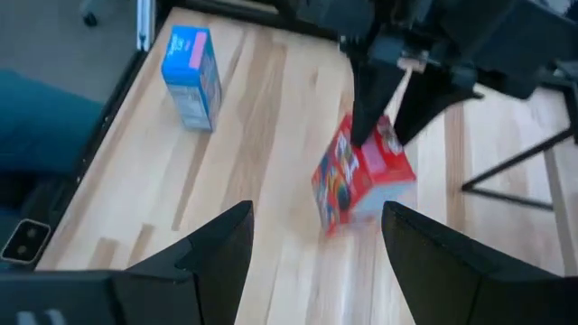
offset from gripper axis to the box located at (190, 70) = left: 12.7 cm, up: 4.0 cm
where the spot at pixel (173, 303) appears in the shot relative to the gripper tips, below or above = below
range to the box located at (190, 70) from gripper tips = 27.8 cm
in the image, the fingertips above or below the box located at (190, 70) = below
